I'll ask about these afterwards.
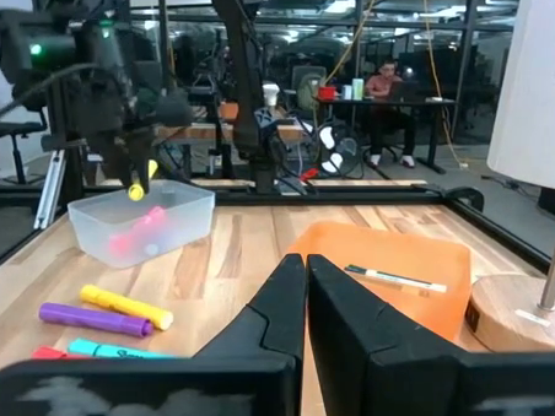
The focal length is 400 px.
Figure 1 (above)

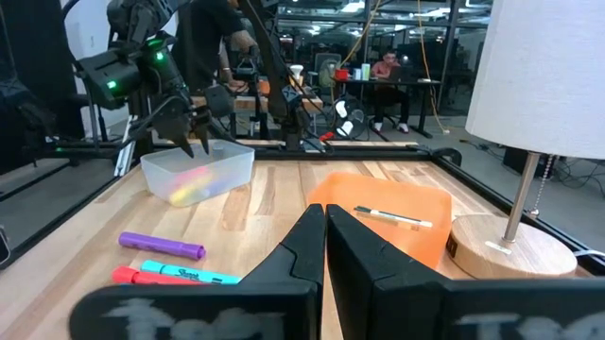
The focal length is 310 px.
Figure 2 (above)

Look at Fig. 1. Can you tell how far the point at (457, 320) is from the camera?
14.7 in

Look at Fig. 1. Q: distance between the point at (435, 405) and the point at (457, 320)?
14.7 in

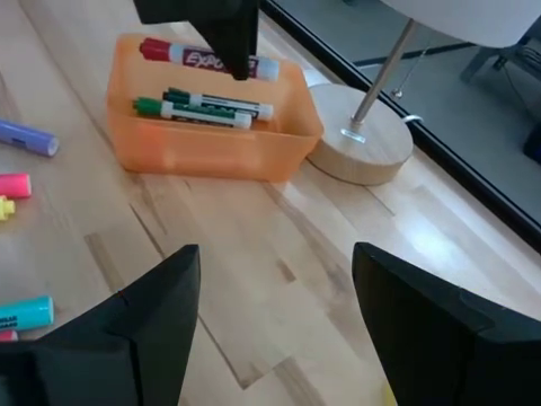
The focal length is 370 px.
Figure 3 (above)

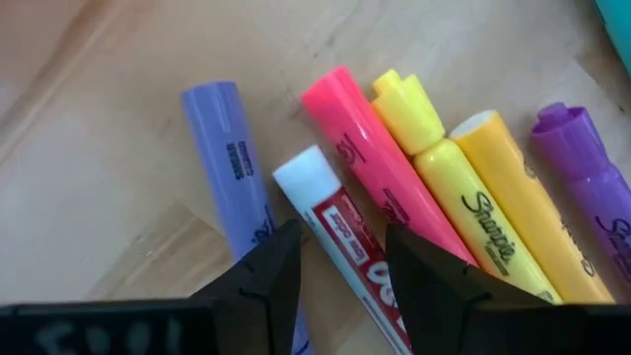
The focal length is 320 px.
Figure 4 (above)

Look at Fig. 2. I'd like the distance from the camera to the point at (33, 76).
95.0 in

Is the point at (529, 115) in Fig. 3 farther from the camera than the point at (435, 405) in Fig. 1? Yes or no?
Yes

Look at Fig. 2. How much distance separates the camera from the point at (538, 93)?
11.4 in

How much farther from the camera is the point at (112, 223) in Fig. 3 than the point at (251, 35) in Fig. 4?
6.7 in

